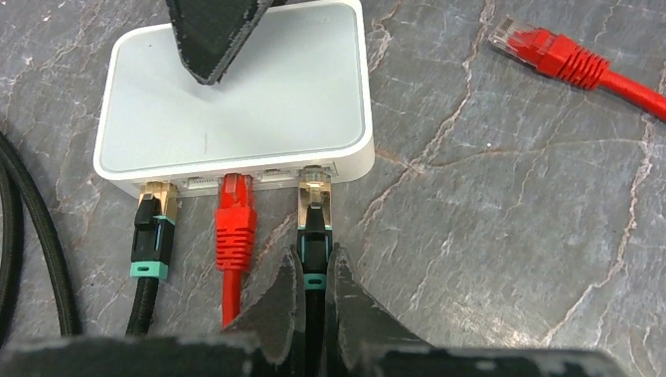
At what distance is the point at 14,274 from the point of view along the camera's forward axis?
0.549ft

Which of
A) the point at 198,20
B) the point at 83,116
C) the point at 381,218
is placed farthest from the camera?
the point at 83,116

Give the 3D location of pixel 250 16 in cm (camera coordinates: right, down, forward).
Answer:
(-2.5, -5.2, 13.2)

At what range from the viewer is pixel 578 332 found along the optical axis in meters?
0.134

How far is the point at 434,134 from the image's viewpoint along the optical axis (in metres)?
0.167

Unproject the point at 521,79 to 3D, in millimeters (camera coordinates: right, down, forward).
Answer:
(74, -43, 171)

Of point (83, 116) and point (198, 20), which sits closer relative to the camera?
point (198, 20)

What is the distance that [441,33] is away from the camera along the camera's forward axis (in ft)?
0.605

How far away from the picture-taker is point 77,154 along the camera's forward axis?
7.37 inches

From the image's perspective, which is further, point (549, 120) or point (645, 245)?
point (549, 120)

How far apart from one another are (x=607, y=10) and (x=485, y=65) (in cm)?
5.5

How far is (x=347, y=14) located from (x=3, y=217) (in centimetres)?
16.2

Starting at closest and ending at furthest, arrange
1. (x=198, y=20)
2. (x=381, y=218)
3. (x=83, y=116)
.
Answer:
(x=198, y=20) < (x=381, y=218) < (x=83, y=116)

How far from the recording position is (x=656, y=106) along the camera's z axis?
155mm

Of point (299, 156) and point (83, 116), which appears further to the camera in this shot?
point (83, 116)

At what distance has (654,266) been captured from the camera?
13.8cm

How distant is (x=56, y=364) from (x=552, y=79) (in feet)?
0.597

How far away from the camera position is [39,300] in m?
0.163

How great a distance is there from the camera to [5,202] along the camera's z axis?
6.94 inches

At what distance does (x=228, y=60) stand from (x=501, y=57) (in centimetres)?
10.8

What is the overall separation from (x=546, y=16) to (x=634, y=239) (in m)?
0.096

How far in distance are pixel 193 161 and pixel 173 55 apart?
47 mm

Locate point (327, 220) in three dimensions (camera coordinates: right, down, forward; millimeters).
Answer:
(-2, 11, 149)
